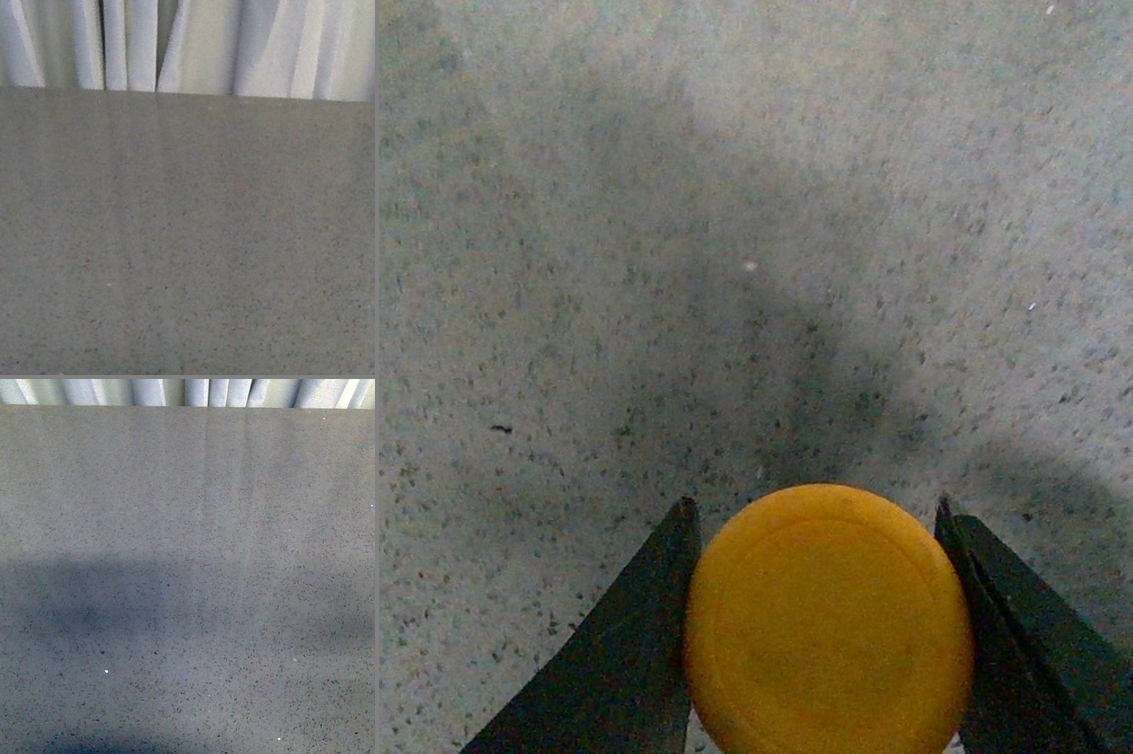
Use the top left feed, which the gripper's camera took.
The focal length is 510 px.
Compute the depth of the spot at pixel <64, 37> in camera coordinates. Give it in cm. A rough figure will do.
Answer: Close to 68 cm.
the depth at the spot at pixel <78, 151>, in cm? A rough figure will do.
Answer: The depth is 57 cm.
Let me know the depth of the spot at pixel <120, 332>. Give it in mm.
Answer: Maybe 363 mm.
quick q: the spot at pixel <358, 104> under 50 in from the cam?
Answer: Yes.
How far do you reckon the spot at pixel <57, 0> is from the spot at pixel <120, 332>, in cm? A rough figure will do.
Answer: Best guess: 47 cm.
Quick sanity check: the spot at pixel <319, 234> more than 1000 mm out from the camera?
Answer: No.
